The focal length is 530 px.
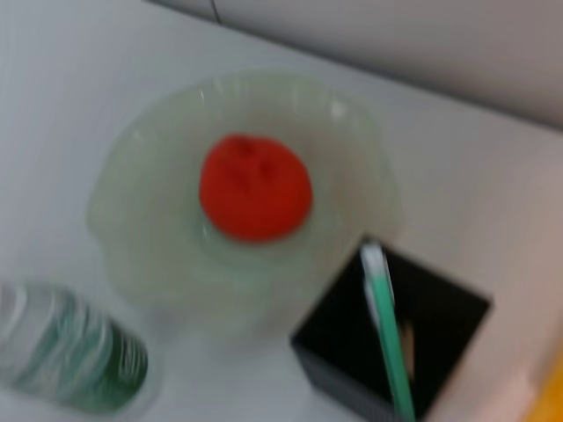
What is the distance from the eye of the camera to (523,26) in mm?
378

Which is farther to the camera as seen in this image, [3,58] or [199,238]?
[3,58]

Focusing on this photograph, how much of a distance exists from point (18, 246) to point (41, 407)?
0.138 m

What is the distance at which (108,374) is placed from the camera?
0.300 m

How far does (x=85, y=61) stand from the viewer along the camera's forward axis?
0.545 meters

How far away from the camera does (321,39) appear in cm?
50.0

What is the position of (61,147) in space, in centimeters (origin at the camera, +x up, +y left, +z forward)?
(5.9, 20.7, 49.1)

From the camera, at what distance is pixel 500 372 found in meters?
0.337

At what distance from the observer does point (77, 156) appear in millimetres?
483

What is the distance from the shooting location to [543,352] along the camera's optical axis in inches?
13.37

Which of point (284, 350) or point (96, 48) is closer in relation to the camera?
point (284, 350)

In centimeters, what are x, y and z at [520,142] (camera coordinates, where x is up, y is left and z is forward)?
(5.4, -18.2, 41.9)

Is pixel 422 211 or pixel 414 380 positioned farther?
pixel 422 211

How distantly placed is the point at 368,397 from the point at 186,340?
173mm

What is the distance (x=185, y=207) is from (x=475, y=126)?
0.795 feet

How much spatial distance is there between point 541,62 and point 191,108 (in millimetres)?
265

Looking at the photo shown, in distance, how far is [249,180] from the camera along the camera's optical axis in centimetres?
36.8

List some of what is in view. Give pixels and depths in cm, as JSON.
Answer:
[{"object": "green stick", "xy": [387, 325], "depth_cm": 25.6}]
